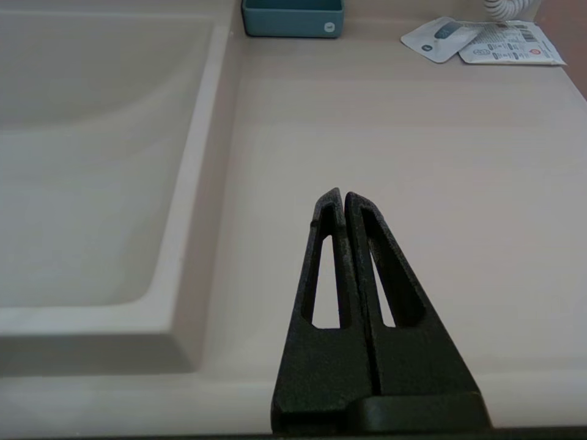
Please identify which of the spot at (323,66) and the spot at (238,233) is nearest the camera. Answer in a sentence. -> Measured from the camera, the closer of the spot at (323,66) and the spot at (238,233) is the spot at (238,233).
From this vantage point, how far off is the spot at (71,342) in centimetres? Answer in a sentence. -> In camera coordinates, the spot at (71,342) has a depth of 21.2 cm.
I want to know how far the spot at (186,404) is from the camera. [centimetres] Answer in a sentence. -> The distance from the camera to the spot at (186,404) is 23.1 cm.
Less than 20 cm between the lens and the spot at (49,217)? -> Nope
